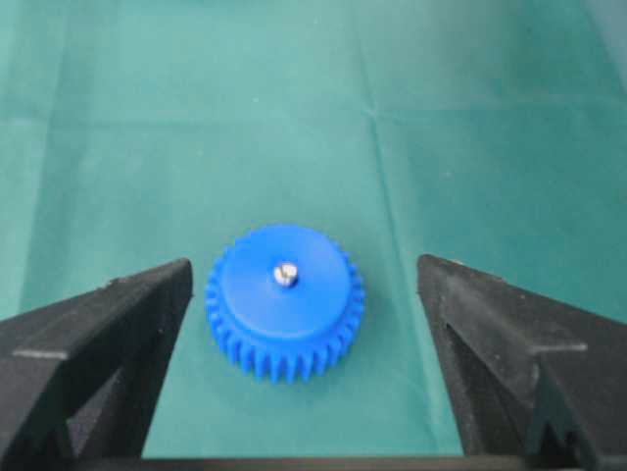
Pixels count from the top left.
(1) Find the true width of the gear.
A: 2.0 inches
B: 3.6 inches
C: 6.3 inches
D: 11.0 inches
Solution: B
(2) Where along the depth axis is the hub, counting from the camera?
A: 13.9 inches
B: 28.5 inches
C: 40.7 inches
D: 19.9 inches
Solution: A
(3) What's the depth of the gear in this frame?
A: 42.7 inches
B: 13.6 inches
C: 7.7 inches
D: 24.1 inches
Solution: B
